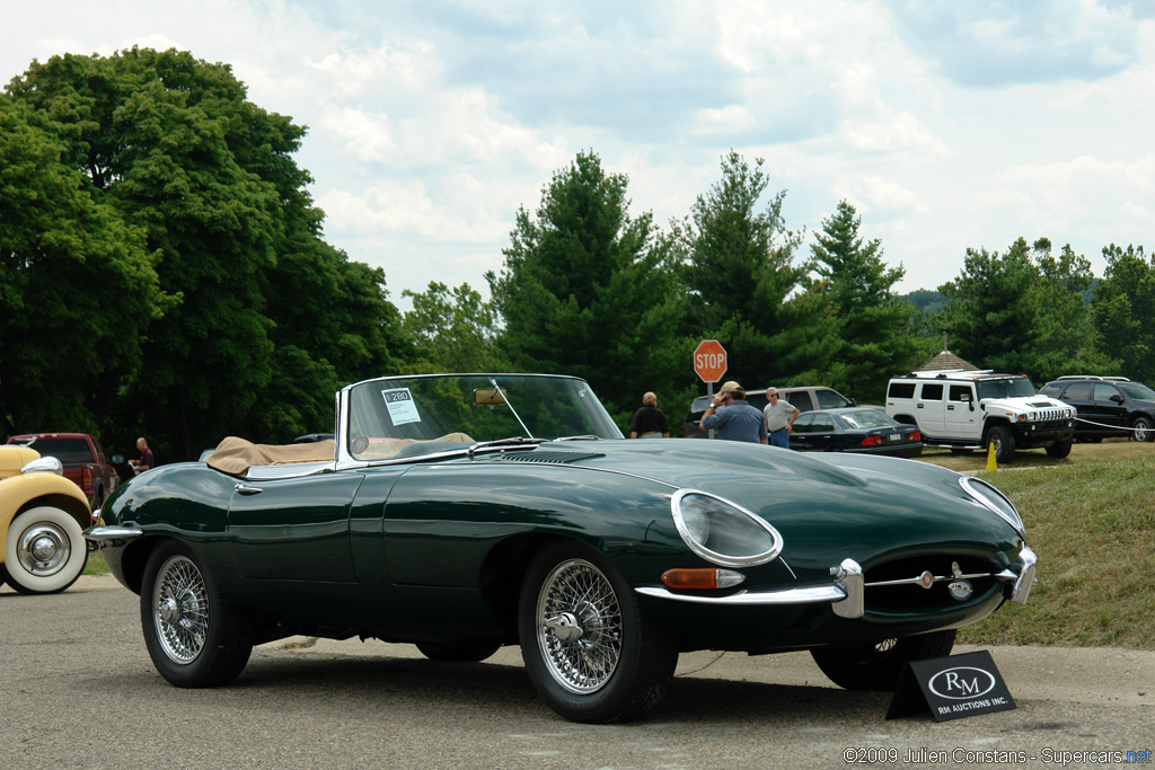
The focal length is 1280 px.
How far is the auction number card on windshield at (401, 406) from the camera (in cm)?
628.9
